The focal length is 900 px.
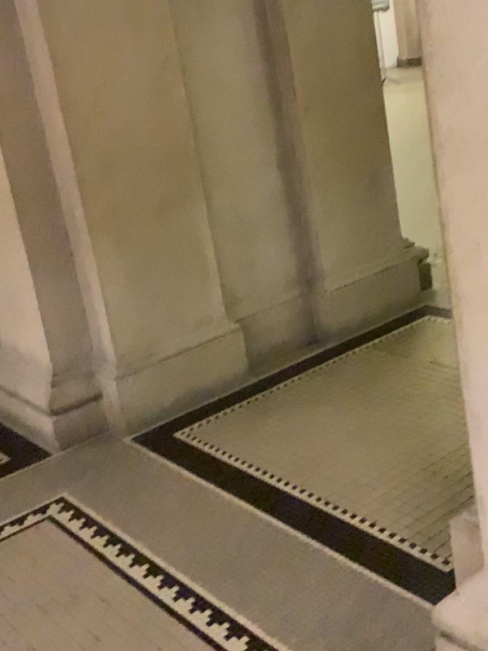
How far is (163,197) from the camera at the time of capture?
11.5 ft

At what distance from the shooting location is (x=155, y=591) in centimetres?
250

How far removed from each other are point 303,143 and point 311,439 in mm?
1402

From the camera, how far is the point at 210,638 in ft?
7.50

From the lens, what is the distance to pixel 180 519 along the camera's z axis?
9.40 feet

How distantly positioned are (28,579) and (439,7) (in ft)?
6.50

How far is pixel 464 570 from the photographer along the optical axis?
212 centimetres

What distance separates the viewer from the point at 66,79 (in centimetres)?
322

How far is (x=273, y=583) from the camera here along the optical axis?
2.45 m

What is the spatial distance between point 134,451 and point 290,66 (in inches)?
68.5

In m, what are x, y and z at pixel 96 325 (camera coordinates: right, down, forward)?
(-0.56, 0.00, 3.44)

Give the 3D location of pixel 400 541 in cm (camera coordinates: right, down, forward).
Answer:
(43, 58, 249)

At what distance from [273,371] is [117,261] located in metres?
0.90

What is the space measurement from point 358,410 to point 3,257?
1.53m

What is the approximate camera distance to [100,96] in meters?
3.27

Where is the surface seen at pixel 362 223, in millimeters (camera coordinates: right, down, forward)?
(557, -476, 4182)

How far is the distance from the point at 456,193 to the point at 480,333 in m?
0.27

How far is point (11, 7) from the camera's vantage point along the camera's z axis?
123 inches
